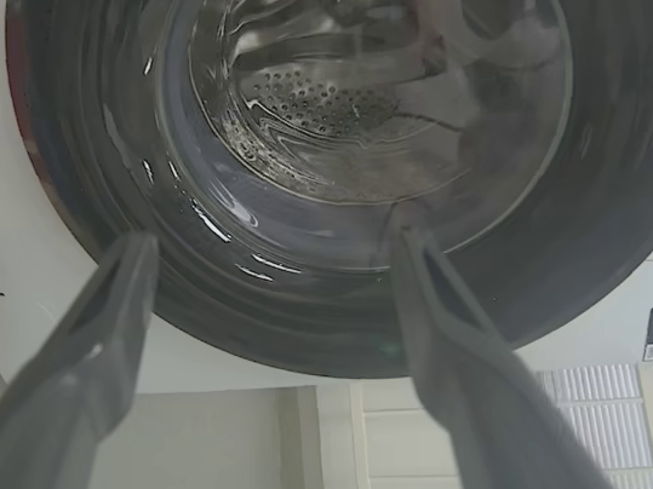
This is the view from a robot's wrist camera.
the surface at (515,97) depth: 17.5 inches
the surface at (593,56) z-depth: 15.6 inches
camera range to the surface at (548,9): 15.7 inches
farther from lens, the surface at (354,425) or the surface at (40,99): the surface at (354,425)
